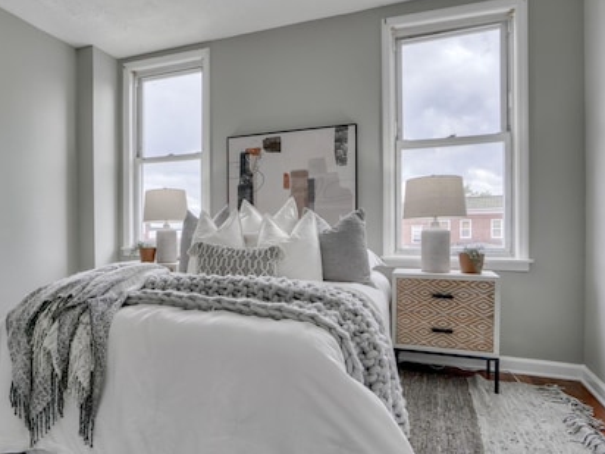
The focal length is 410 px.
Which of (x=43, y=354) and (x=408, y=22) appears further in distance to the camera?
(x=408, y=22)

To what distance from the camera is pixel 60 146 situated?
3462mm

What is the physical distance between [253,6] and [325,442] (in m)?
3.03

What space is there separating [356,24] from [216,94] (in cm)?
128

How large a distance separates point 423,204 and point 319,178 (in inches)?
36.5

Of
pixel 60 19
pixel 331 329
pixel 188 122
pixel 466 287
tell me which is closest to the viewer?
pixel 331 329

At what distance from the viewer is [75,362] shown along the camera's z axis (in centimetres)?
144

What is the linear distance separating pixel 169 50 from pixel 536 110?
9.90 feet

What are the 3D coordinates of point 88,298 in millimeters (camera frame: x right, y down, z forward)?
(-856, 288, 1546)

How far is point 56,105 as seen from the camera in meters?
3.41

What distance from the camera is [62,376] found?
4.81 feet

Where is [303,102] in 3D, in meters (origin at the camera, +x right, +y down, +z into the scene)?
(-0.02, -1.02, 3.43)

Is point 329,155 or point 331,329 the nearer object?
point 331,329

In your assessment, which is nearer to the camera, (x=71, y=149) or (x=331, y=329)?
(x=331, y=329)

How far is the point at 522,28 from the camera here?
303 cm

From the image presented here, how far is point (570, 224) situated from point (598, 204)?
0.88ft

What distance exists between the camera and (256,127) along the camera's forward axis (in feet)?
11.6

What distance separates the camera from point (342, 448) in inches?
46.9

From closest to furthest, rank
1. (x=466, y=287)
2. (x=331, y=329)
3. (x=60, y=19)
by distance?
(x=331, y=329) < (x=466, y=287) < (x=60, y=19)

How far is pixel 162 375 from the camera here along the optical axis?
4.51 feet

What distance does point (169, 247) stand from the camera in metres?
3.25

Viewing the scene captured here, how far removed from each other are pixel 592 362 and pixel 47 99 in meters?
4.42

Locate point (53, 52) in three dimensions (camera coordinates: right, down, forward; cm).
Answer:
(-221, -155, 339)
